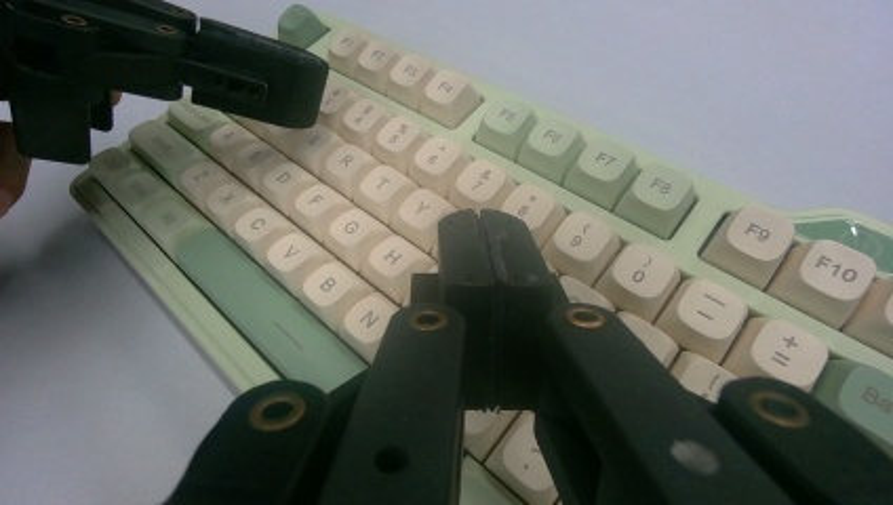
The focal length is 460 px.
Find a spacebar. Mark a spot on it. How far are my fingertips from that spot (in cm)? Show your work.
Where the fingertips would meet: at (482, 279), depth ≈ 11.2 cm
Spacebar: at (287, 333), depth ≈ 13.3 cm
Ahead = object depth − fingertip depth = 13.3 − 11.2 = 2.1 cm
Right of the fingertips ≈ -5.5 cm
Down from the fingertips ≈ 1.7 cm
Total distance = √(ahead² + right² + down²) = √(2.1² + (-5.5)² + 1.7²) = 6.1 cm
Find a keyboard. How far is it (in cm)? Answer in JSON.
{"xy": [268, 221], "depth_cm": 15.5}
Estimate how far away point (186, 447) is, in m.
0.146
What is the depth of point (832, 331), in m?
0.115
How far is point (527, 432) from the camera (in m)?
0.109
